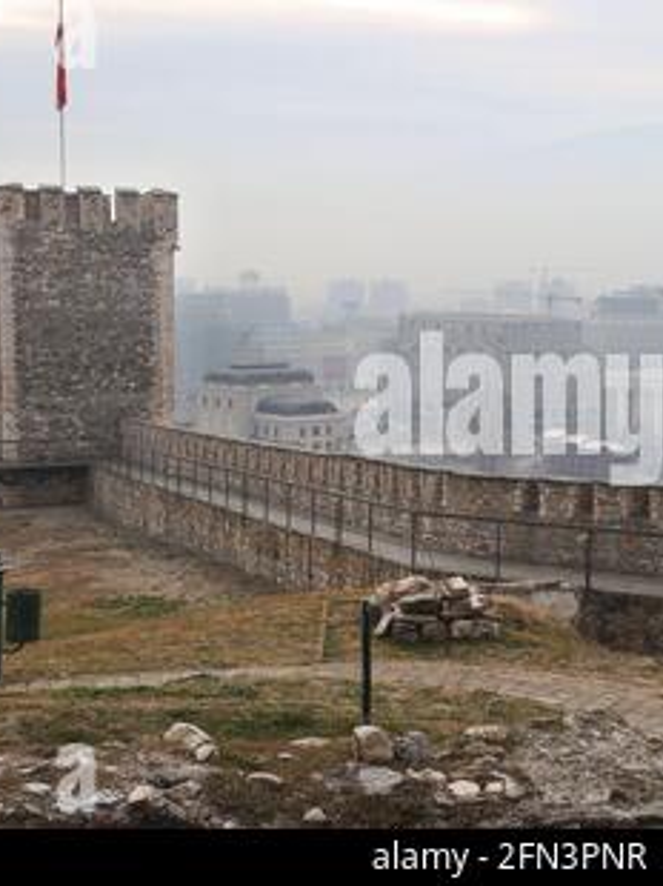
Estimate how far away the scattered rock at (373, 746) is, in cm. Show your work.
Endpoints: (352, 743), (392, 743)
Physical size ≈ 21.1 cm
Size in pixels = 392 − 352 = 40 px
Focal length ≈ 1440 px
Depth = focal length × physical size / size in pixels = 1440 × 21.1 / 40 = 759.6 cm
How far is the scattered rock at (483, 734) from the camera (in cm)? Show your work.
Endpoints: (463, 733), (508, 733)
Physical size ≈ 25.6 cm
Size in pixels = 508 − 463 = 45 px
Depth = focal length × physical size / size in pixels = 1440 × 25.6 / 45 = 819.2 cm
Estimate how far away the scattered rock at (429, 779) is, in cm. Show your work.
Endpoints: (408, 772), (445, 782)
Physical size ≈ 19.5 cm
Size in pixels = √((445 − 408)² + (782 − 772)²) = 38 px
Depth = focal length × physical size / size in pixels = 1440 × 19.5 / 38 = 738.9 cm
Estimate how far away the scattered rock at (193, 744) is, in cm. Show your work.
Endpoints: (169, 726), (215, 756)
Physical size ≈ 29.7 cm
Size in pixels = √((215 − 169)² + (756 − 726)²) = 55 px
Depth = focal length × physical size / size in pixels = 1440 × 29.7 / 55 = 777.6 cm
